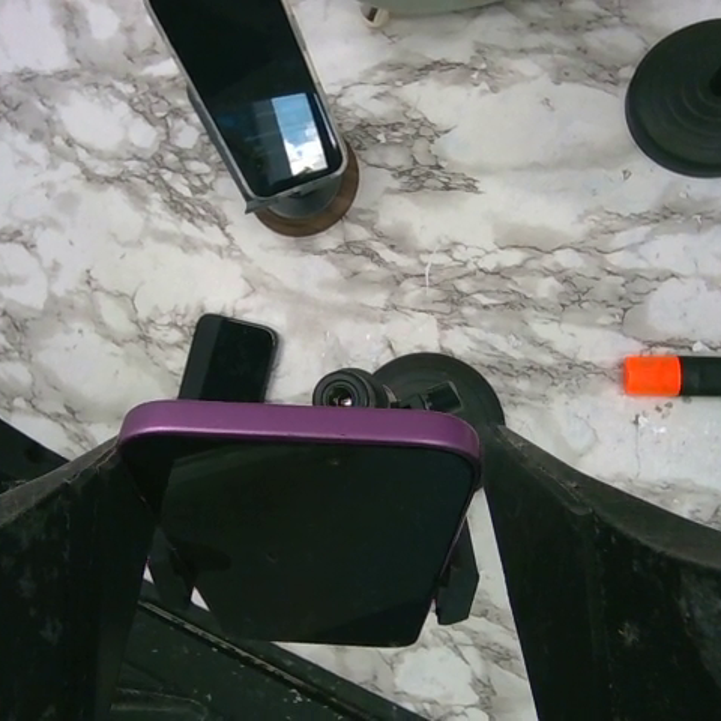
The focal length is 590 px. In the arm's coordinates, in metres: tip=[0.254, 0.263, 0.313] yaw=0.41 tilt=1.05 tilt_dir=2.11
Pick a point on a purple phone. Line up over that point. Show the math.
Purple phone: at (313, 518)
Going straight down, the gripper lands at: (319, 442)
Gap right in the picture ≈ 0.001 m
Gap up in the picture ≈ -0.018 m
Picture right, in the arm's axes = (cos(yaw), sin(yaw)) = (cos(0.41), sin(0.41)) = (0.917, 0.399)
Picture up, in the arm's axes = (-sin(yaw), cos(yaw)) = (-0.399, 0.917)
Move = gap right · picture right + gap up · picture up = 0.001 · (0.917, 0.399) + (-0.018) · (-0.399, 0.917) = (0.008, -0.016) m
New position = tip + move = (0.254, 0.263) + (0.008, -0.016) = (0.262, 0.247) m
Distance to move = √(0.008² + (-0.016)²) = 0.018 m
Lined up before moving (within 0.02 m)? 0.018 < 0.02, so yes
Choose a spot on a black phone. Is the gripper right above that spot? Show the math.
Black phone: at (233, 352)
Going straight down, the gripper lands at: (319, 442)
Gap right in the picture ≈ -0.148 m
Gap up in the picture ≈ 0.083 m
Picture right, in the arm's axes = (cos(yaw), sin(yaw)) = (cos(0.41), sin(0.41)) = (0.917, 0.399)
Picture up, in the arm's axes = (-sin(yaw), cos(yaw)) = (-0.399, 0.917)
Move = gap right · picture right + gap up · picture up = -0.148 · (0.917, 0.399) + 0.083 · (-0.399, 0.917) = (-0.169, 0.017) m
New position = tip + move = (0.254, 0.263) + (-0.169, 0.017) = (0.085, 0.280) m
Distance to move = √((-0.169)² + 0.017²) = 0.170 m
Lined up (within 0.02 m)? 0.170 ≥ 0.02, so no
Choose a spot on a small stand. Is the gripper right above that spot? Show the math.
Small stand: at (305, 214)
Going straight down, the gripper lands at: (319, 442)
Gap right in the picture ≈ -0.086 m
Gap up in the picture ≈ 0.190 m
Picture right, in the arm's axes = (cos(yaw), sin(yaw)) = (cos(0.41), sin(0.41)) = (0.917, 0.399)
Picture up, in the arm's axes = (-sin(yaw), cos(yaw)) = (-0.399, 0.917)
Move = gap right · picture right + gap up · picture up = -0.086 · (0.917, 0.399) + 0.190 · (-0.399, 0.917) = (-0.155, 0.140) m
New position = tip + move = (0.254, 0.263) + (-0.155, 0.140) = (0.099, 0.403) m
Distance to move = √((-0.155)² + 0.140²) = 0.209 m
Lined up (within 0.02 m)? 0.209 ≥ 0.02, so no
